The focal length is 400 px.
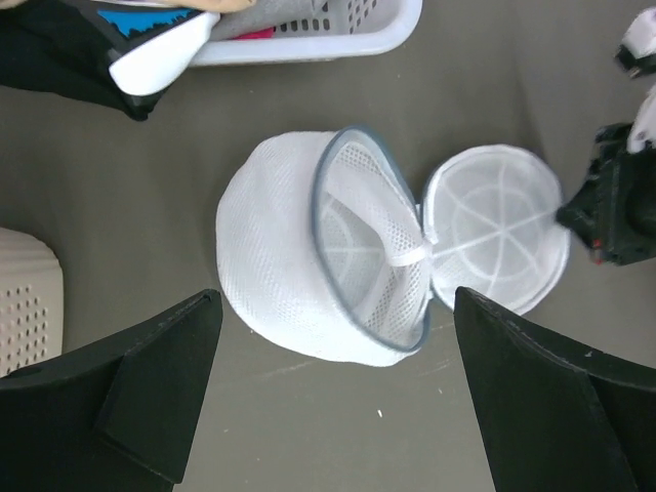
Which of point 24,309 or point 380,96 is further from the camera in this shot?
point 380,96

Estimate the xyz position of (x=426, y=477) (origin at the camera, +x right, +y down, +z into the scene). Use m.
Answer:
(0.091, 0.224, 0.385)

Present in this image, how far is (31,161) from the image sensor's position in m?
0.331

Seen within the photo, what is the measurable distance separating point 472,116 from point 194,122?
254mm

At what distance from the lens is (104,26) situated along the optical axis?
0.212 m

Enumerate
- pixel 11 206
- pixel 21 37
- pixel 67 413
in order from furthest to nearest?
1. pixel 11 206
2. pixel 21 37
3. pixel 67 413

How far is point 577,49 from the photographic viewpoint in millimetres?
388

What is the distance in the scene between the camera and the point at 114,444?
7.9 centimetres

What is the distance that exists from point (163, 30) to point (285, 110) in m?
0.142

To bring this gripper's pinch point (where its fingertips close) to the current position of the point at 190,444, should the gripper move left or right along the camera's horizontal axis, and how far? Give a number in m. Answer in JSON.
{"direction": "left", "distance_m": 0.044}

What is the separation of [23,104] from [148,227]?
14.1cm

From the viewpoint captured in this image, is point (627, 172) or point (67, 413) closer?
point (67, 413)

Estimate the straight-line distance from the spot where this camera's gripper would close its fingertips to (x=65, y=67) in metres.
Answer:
0.202

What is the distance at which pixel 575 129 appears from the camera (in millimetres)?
390

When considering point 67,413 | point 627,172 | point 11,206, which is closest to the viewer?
point 67,413

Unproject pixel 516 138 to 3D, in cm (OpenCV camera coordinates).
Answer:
(17.6, -10.4, 38.3)

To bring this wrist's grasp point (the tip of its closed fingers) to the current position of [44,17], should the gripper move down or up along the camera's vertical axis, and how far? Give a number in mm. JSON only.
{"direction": "up", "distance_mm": 142}

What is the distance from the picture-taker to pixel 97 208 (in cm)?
33.9

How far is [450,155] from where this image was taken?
14.80 inches

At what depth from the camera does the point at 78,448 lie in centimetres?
6.9

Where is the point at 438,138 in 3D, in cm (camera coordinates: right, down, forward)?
(9.8, -10.1, 37.4)

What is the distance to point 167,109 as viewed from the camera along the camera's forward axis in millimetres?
343

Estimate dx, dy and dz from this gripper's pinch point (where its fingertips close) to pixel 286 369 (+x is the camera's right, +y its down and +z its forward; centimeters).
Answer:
(-4.4, 9.3, 21.5)

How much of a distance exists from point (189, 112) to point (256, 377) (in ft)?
0.795

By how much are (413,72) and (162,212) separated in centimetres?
26.0
